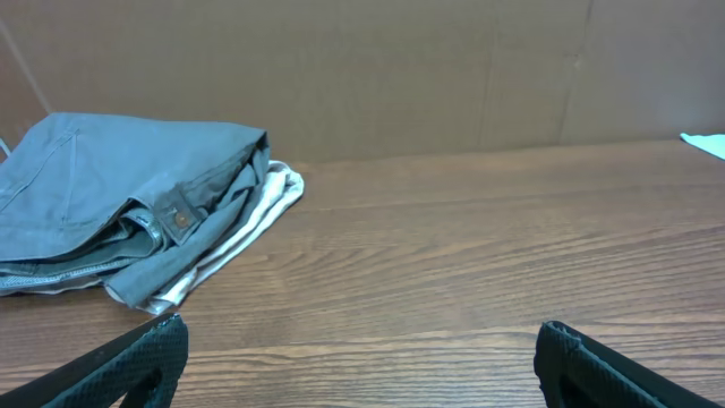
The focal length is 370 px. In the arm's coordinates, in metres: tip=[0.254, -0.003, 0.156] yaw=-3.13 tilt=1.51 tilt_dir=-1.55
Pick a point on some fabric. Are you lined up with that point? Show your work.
Fabric: pixel (121, 217)
Spot straight below the gripper: below the picture
Offset right in the picture ≈ -0.211 m
Offset up in the picture ≈ 0.199 m
Picture right, in the arm's axes = (cos(yaw), sin(yaw)) = (cos(-3.13), sin(-3.13)) = (-1.000, -0.012)
Picture up, in the arm's axes = (-sin(yaw), cos(yaw)) = (0.012, -1.000)
Move = offset right × picture right + offset up × picture up = -0.211 × (-1.000, -0.012) + 0.199 × (0.012, -1.000) = (0.213, -0.196) m
Goal = tip + move = (0.254, -0.003) + (0.213, -0.196) = (0.467, -0.199) m
Length of the move = √(0.213² + (-0.196)²) = 0.289 m
Lined up (within 0.02 m)? 0.289 ≥ 0.02, so no
